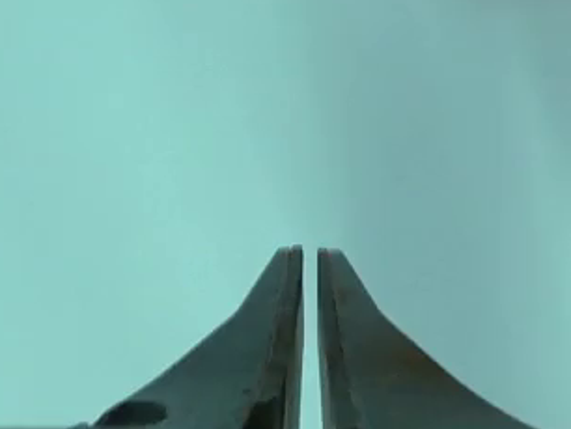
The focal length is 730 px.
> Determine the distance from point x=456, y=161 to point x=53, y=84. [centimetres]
23.1 cm
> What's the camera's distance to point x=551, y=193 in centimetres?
27.6 cm
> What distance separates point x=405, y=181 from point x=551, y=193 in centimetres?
6.1 cm
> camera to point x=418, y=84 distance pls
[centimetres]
29.8 cm
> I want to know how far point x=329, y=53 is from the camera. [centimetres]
31.7 cm
